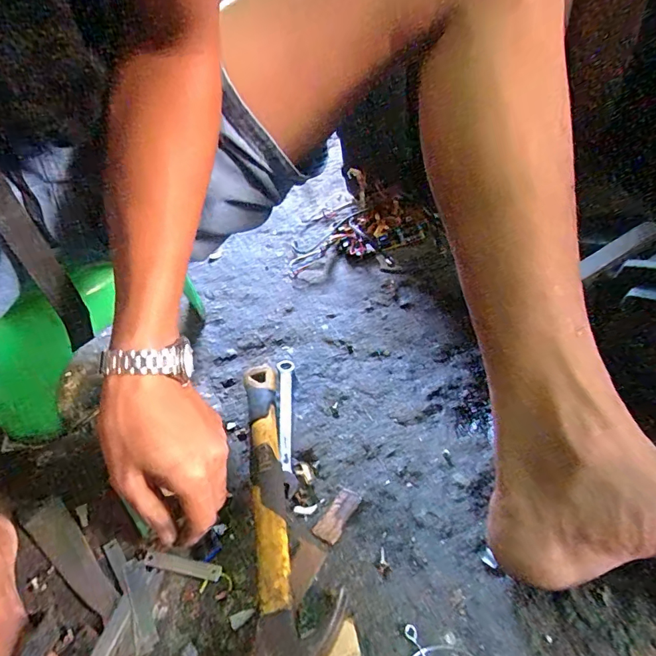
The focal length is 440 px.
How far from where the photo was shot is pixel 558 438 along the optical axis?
0.289 metres

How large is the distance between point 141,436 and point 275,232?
21.82 inches

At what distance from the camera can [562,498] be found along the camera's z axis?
28.0cm

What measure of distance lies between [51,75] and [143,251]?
0.438 feet

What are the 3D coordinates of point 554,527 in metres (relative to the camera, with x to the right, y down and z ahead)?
(0.145, 0.127, 0.279)

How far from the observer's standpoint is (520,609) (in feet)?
0.995

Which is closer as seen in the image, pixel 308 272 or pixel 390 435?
pixel 390 435

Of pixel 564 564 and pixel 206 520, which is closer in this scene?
pixel 564 564

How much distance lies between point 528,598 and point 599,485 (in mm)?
104

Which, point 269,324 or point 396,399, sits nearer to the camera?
point 396,399

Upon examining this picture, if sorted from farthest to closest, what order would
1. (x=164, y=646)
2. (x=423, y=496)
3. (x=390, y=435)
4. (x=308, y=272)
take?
(x=308, y=272) → (x=390, y=435) → (x=423, y=496) → (x=164, y=646)

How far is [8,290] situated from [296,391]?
279mm

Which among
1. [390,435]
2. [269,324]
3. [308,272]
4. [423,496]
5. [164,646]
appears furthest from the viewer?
[308,272]

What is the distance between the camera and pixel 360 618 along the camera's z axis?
30.2 cm

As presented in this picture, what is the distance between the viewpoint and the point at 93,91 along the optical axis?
1.004 feet

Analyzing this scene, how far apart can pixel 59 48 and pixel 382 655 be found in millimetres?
455

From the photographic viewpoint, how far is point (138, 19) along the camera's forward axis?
28.3 centimetres

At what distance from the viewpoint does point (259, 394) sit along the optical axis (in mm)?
445

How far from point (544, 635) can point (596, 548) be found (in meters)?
0.073

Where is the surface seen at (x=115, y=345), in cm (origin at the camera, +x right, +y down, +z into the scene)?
(-14.9, 1.2, 30.5)

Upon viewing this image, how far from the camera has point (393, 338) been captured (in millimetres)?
541

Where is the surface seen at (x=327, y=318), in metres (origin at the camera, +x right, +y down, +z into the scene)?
(0.000, -0.013, 0.582)

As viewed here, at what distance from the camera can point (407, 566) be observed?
1.086 ft
